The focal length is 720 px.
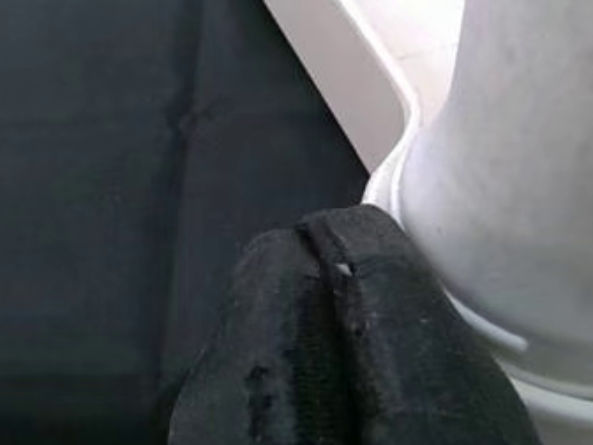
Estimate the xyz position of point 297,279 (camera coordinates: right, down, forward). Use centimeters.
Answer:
(0.0, 0.6, 7.3)

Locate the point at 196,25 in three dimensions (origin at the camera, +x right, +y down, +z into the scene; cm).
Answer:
(-3.9, -7.7, 27.4)

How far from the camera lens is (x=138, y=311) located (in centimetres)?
19.7

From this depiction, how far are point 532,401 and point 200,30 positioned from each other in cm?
21.9

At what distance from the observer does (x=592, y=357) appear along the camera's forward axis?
0.081 metres

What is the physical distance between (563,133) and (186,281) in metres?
0.149

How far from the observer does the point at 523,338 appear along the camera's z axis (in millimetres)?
83

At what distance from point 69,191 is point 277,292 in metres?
0.168

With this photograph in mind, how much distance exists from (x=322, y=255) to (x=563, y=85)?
0.096ft

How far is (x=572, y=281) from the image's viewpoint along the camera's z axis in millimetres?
76

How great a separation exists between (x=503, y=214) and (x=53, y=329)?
5.92 inches

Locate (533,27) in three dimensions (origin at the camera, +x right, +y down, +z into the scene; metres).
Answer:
(0.022, -0.018, 0.066)

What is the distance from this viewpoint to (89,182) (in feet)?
0.740

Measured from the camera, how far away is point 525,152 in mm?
72

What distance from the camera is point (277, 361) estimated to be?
0.212 feet

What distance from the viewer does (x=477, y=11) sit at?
0.243ft

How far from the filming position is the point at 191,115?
242 millimetres

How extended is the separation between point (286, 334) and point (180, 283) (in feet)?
0.458
